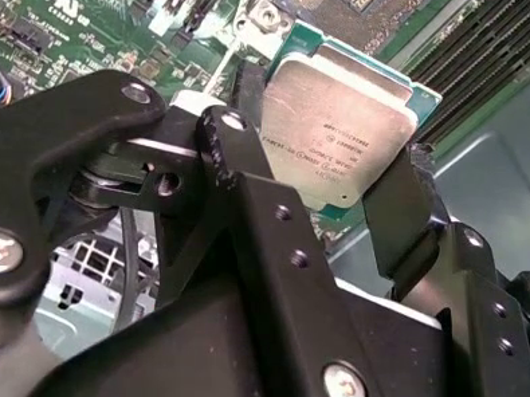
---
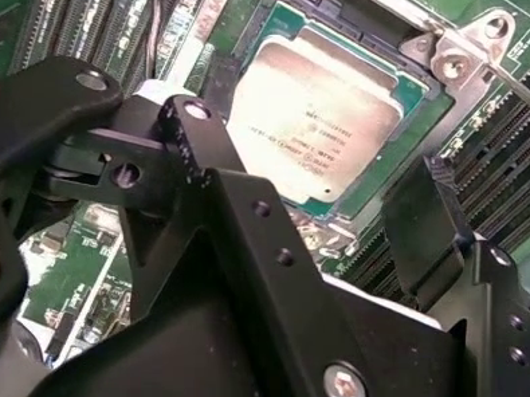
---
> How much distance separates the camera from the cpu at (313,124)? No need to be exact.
0.14 m.
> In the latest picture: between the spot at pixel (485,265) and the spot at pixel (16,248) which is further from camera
The spot at pixel (485,265).
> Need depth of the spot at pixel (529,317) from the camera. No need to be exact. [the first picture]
0.11 m.
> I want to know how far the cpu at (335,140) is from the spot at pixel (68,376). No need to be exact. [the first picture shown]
0.10 m.
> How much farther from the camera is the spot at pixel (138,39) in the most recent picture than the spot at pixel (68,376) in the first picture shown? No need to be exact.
0.08 m.
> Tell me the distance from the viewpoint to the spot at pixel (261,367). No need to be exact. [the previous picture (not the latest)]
0.07 m.
